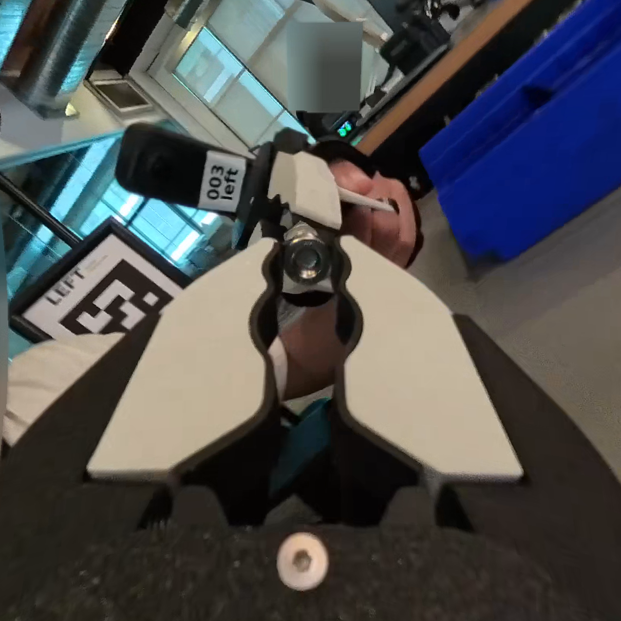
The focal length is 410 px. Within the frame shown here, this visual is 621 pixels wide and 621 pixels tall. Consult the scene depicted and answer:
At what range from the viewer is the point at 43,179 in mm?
3933

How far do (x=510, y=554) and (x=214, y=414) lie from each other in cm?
4.7

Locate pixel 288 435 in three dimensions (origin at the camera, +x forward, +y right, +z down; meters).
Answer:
(0.604, -0.032, 0.172)

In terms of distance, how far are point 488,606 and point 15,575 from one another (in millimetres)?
56

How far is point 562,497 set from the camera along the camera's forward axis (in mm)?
63

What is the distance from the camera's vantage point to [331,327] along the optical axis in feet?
1.485

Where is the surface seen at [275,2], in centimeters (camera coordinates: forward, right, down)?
(427.8, -39.5, -343.2)

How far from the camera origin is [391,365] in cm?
8.3

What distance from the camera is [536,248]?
0.381 m

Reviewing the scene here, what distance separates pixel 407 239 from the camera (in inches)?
10.40

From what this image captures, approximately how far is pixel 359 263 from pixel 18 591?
0.089 meters

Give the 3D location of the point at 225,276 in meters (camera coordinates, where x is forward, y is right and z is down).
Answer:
(0.106, -0.022, -0.010)

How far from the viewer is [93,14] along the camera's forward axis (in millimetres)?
2844

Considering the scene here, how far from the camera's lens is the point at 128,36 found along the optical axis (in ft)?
13.616

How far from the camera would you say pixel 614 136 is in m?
0.321
